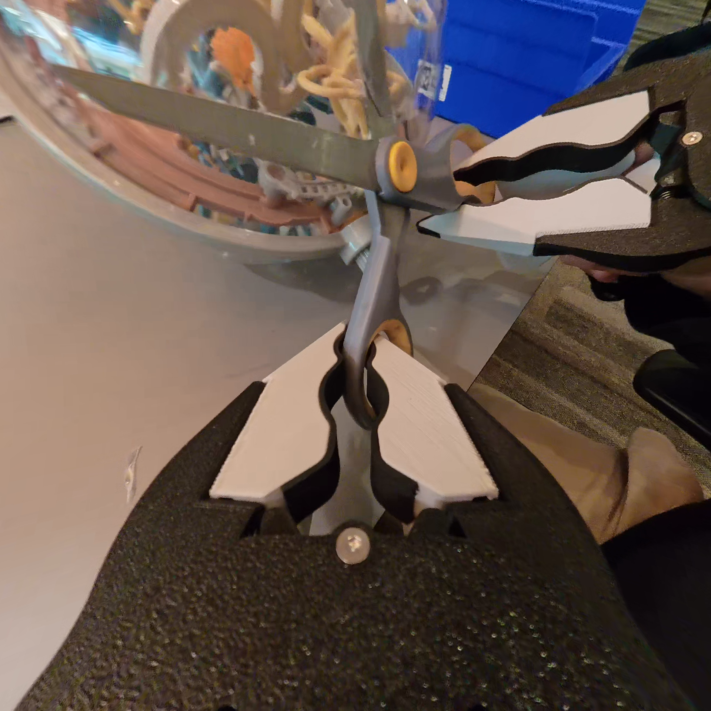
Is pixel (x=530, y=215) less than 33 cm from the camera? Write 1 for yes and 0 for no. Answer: 1
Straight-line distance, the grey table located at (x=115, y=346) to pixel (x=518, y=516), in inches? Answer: 8.9 in
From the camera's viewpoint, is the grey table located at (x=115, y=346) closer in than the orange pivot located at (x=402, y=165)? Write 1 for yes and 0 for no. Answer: 0
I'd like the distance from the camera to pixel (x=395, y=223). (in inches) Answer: 4.3 in
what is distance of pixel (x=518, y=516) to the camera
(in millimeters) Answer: 60 mm
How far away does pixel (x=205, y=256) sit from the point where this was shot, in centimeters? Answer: 22.8 cm
